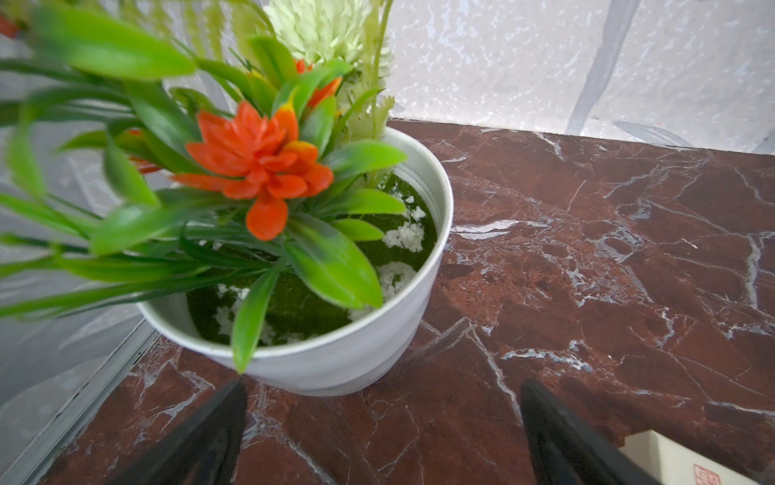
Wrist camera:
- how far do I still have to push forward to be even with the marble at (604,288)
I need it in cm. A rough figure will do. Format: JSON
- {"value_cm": 11}
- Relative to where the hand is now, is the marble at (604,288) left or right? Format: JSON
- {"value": "right"}
